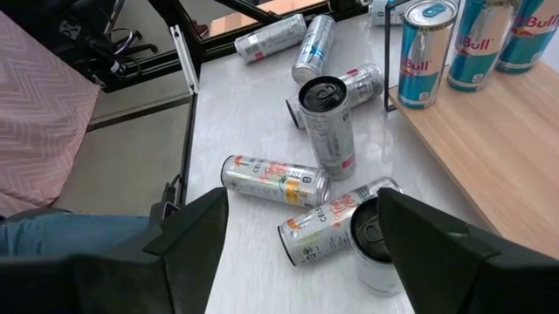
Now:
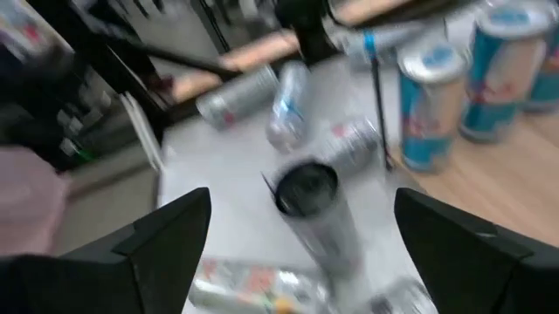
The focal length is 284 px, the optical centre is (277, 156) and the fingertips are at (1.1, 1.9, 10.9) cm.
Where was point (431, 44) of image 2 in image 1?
[432, 2]
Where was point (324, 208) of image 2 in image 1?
[333, 107]
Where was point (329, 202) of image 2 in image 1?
[337, 104]
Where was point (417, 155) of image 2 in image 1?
[409, 92]
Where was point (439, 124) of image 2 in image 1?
[429, 65]
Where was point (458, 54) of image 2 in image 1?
[449, 9]
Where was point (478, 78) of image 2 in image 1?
[465, 33]
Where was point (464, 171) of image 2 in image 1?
[445, 111]
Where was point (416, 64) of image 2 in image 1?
[416, 13]
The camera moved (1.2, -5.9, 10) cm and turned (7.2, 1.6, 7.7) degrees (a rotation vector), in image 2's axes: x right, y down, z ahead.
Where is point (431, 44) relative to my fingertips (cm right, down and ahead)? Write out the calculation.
Same point in image 1: (432, 2)
Lens distortion: small
With the camera's turn undone = (432, 2) rotated by (-7.2, -1.6, -7.7) degrees = (395, 30)
Disparity in x = 395 - 431 = -36 px
Pixels from centre = 395 - 277 = 118 px
Depth = (focal length * move right - pixels from centre * move ahead) / disparity = (284 * 1.2 - 118 * 10) / (-36) = (340.8 - 1180) / (-36) = -839.2 / (-36) = 23.3 cm
Right of the camera ~ 12.8 cm
Down from the camera ~ -9.4 cm
From the fingertips = (right, down, depth) - fingertips = (12.8, -9.4, 23.3) - (1.1, 1.9, 10.9) = (11.7, -11.3, 12.4) cm
Is that point where the fingertips would close? no
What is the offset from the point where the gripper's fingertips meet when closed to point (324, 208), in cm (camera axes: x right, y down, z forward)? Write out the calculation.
Same point in image 1: (333, 107)
Lens distortion: small
With the camera's turn undone = (333, 107) rotated by (-7.2, -1.6, -7.7) degrees = (319, 137)
Disparity in y = 137 - 208 = -71 px
Pixels from centre = 137 - 156 = -19 px
Depth = (focal length * move down - pixels from centre * move ahead) / disparity = (284 * (-5.9) - (-19) * 10) / (-71) = (-1675.6 - (-190)) / (-71) = -1485.6 / (-71) = 20.9 cm
Right of the camera = (x - centre x) * depth / focal length = (324 - 277) * 20.9 / 284 = 3.5 cm
Down from the camera = (y - centre y) * depth / focal length = (208 - 156) * 20.9 / 284 = 3.8 cm
From the fingertips = (right, down, depth) - fingertips = (3.5, 3.8, 20.9) - (1.1, 1.9, 10.9) = (2.4, 1.9, 10.0) cm
Is that point where the fingertips would close? no
